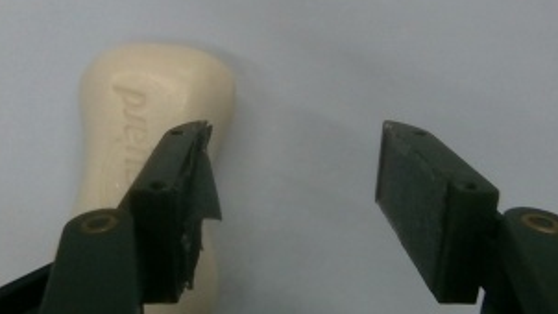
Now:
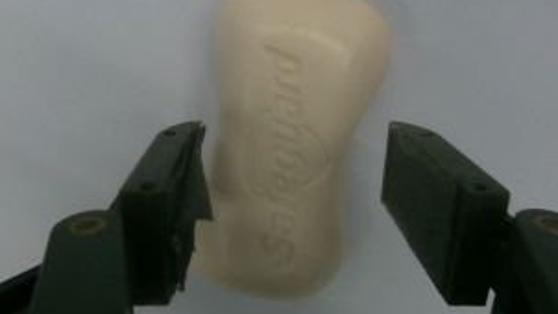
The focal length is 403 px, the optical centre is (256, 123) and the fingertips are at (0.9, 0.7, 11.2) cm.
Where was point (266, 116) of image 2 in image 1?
[118, 145]
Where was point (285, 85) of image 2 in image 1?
[132, 117]
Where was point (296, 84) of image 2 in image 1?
[142, 115]
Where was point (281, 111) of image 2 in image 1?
[131, 139]
